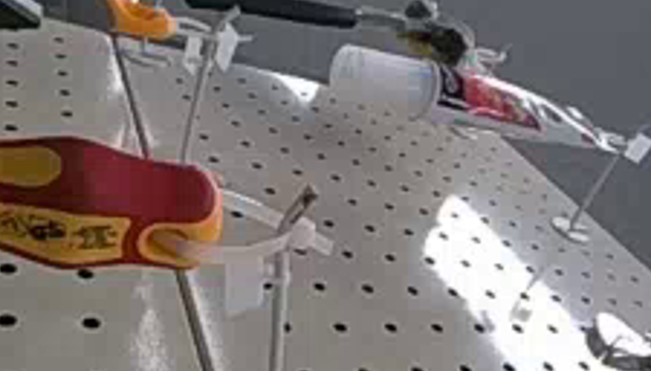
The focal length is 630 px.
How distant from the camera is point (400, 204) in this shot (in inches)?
17.03

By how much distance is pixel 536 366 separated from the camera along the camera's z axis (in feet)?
1.055

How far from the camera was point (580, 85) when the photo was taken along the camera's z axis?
5.803ft

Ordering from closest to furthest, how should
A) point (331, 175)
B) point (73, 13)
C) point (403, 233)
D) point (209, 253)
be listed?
1. point (209, 253)
2. point (73, 13)
3. point (403, 233)
4. point (331, 175)

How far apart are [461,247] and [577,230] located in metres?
0.164

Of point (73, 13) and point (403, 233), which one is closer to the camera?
point (73, 13)

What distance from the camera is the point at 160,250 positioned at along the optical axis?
15.0cm

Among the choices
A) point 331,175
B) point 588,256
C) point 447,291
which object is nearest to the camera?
point 447,291

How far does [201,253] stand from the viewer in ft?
0.506

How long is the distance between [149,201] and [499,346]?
0.237 meters

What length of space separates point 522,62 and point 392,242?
1.731 m

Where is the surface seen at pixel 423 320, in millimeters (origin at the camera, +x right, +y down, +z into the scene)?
(51, 70, 321)

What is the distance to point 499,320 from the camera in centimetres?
34.7

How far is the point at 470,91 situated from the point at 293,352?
203mm

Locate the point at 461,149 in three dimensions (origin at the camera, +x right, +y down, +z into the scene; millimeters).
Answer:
(128, -33, 592)

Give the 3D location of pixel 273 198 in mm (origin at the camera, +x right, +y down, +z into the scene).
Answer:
(-31, 8, 375)

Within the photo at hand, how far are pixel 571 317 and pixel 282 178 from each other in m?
0.202

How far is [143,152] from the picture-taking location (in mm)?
375

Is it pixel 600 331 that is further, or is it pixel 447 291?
pixel 447 291

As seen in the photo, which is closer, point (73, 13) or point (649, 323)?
point (73, 13)

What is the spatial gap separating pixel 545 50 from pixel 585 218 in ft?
4.818

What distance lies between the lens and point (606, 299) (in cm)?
42.3

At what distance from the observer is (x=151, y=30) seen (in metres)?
0.286
